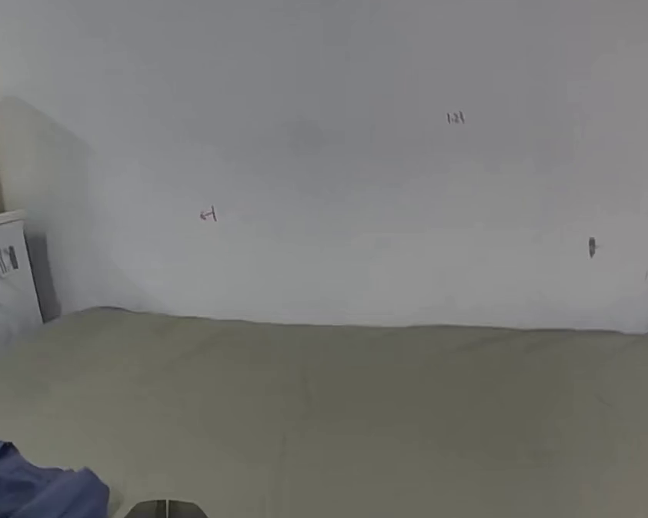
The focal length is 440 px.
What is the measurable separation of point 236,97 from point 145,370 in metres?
0.710

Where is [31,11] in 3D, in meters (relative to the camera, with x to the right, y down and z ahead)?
(-0.885, -0.888, 1.099)

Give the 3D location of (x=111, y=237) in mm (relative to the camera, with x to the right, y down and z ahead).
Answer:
(-633, -78, 1215)

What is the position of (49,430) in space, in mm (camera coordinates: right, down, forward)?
(-406, 263, 533)

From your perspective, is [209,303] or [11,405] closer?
[11,405]

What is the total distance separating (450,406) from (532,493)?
217mm

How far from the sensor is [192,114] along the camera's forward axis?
109.6 centimetres

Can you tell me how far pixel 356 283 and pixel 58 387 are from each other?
73.1cm

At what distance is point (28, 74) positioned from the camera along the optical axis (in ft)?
3.773

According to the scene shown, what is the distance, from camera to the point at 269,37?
1021mm

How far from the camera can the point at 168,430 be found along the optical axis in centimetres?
56.8

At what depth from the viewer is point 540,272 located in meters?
1.013

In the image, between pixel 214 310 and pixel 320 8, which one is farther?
pixel 214 310

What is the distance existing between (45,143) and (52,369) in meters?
0.838

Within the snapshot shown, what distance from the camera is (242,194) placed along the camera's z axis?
1.116m

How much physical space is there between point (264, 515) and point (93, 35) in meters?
1.320

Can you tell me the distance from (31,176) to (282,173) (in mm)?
875

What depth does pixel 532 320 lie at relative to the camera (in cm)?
103.4

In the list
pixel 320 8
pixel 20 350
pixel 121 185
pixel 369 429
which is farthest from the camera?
pixel 121 185

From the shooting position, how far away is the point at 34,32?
111.3 centimetres

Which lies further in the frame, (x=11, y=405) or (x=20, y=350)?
(x=20, y=350)

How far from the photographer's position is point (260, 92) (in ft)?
3.459

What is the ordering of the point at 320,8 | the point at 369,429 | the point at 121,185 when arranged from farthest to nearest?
the point at 121,185, the point at 320,8, the point at 369,429
